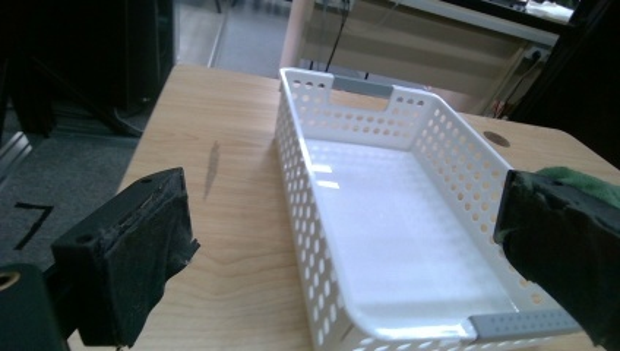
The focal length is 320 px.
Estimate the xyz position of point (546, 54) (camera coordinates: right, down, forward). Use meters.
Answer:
(1.234, -0.632, 1.645)

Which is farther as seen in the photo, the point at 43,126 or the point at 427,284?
the point at 43,126

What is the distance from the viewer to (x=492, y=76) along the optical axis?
1779mm

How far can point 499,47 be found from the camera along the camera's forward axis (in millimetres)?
1659

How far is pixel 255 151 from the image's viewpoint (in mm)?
361

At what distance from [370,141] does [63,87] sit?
1.299 meters

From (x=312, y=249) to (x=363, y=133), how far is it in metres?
0.234

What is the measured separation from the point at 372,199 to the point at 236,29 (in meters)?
2.805

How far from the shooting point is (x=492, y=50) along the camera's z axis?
1.672 meters

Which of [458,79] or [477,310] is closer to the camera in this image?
[477,310]

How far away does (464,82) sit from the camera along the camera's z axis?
1.801m

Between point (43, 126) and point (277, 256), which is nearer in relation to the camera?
point (277, 256)

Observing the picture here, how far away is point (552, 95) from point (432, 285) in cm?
155.3

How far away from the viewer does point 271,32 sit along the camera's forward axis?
286.8cm

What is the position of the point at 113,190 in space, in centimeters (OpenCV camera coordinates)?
(-69.8, 5.4, 111.8)

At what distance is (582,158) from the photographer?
59.6cm

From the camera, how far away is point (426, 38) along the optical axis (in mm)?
1626

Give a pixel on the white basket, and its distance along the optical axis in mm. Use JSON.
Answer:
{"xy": [380, 220], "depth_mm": 322}
